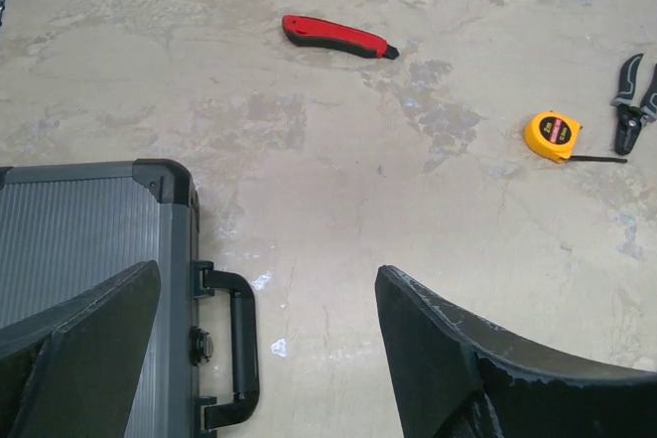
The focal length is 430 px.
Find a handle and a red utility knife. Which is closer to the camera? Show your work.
Handle: at (222, 415), depth: about 37.9 cm
Red utility knife: at (310, 33), depth: about 56.4 cm
Comparison: 37.9 < 56.4
Answer: handle
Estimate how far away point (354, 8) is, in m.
0.612
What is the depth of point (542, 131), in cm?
52.2
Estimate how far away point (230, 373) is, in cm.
42.1
